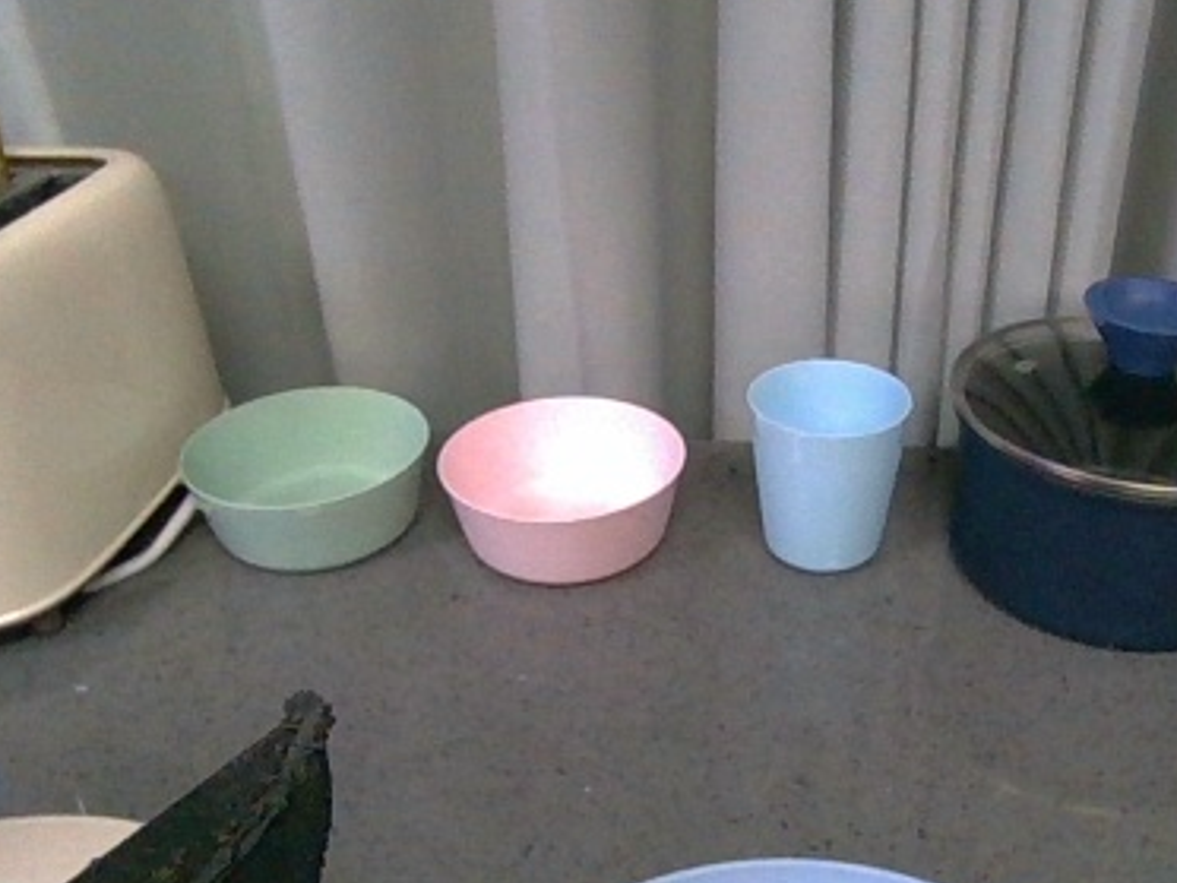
Question: is the green bowl seen at column 305, row 476 thinner than 7 centimeters across
Options: Yes | No
Answer: No

Question: What's the camera's distance to the pink bowl seen at column 558, row 482?
Options: 64.3 centimeters | 117.8 centimeters
Answer: 64.3 centimeters

Question: How far from the camera would you say the green bowl seen at column 305, row 476 is?
Options: 125.6 centimeters | 65.3 centimeters
Answer: 65.3 centimeters

